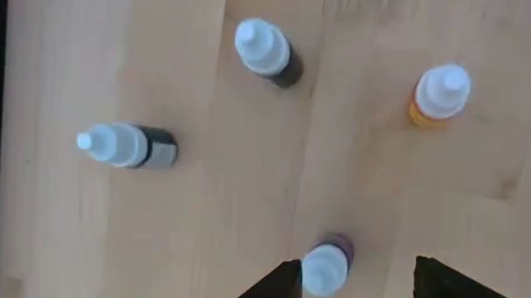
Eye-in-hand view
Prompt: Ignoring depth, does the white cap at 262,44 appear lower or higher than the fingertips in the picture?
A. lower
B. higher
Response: B

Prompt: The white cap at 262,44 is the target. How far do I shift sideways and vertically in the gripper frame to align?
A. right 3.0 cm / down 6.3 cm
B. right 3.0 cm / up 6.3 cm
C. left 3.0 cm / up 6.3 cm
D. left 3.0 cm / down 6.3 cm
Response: C

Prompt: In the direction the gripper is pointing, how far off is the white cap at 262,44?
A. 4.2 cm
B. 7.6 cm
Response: A

